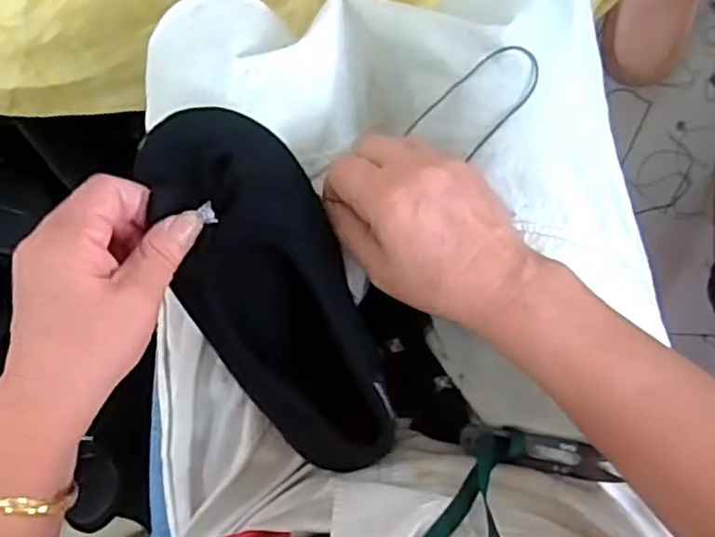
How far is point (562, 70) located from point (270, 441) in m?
0.291

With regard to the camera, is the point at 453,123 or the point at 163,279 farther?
the point at 453,123

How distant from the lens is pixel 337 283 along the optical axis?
1.332 feet

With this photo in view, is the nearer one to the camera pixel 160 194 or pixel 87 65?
pixel 160 194

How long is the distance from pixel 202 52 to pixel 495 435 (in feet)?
0.945

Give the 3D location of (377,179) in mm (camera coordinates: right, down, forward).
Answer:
(11, -47, 362)

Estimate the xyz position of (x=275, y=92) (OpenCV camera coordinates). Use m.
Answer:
(-0.049, -0.105, 0.407)

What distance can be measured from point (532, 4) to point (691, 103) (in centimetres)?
53.0

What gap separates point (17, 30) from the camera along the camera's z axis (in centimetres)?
51.3

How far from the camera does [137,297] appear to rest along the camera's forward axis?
1.084 feet

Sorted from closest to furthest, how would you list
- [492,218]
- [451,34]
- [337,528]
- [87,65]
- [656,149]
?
[337,528]
[492,218]
[451,34]
[87,65]
[656,149]

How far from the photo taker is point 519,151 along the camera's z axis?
39.2 centimetres

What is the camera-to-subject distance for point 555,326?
0.338 m

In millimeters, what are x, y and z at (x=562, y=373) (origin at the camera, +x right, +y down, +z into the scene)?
(102, 52, 337)

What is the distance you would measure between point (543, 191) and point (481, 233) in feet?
0.225

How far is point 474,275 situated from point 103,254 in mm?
185

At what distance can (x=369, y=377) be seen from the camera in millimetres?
385

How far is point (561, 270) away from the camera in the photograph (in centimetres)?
35.8

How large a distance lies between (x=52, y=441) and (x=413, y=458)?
20.5 cm

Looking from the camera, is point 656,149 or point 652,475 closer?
point 652,475

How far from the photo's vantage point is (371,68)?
1.507 feet

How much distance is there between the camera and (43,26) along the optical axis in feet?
1.694

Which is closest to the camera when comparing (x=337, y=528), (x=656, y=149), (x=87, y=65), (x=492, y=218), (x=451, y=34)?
(x=337, y=528)
